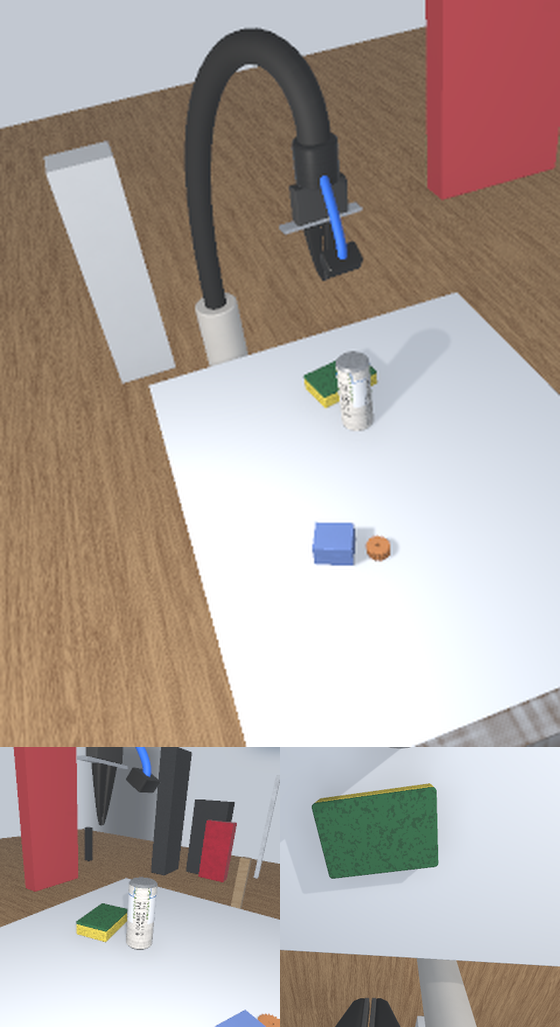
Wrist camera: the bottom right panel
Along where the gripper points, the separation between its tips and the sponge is 0.19 metres.
